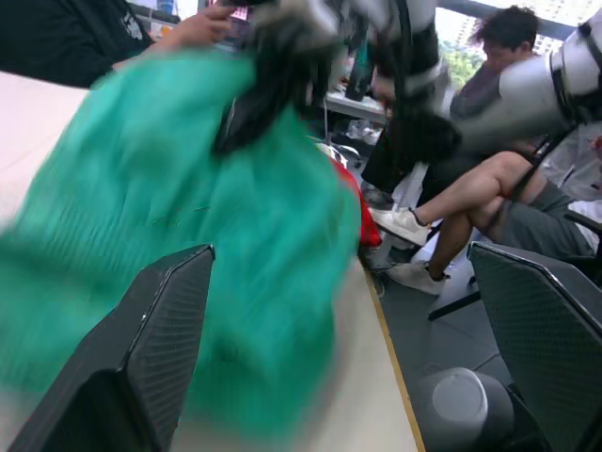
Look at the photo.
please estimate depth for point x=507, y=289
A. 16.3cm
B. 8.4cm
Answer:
B
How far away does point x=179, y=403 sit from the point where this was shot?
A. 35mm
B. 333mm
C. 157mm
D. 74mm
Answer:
D
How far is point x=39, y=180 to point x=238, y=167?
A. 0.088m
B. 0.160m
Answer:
A
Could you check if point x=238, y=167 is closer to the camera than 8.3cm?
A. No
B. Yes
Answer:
A
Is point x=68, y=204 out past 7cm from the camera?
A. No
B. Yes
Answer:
B
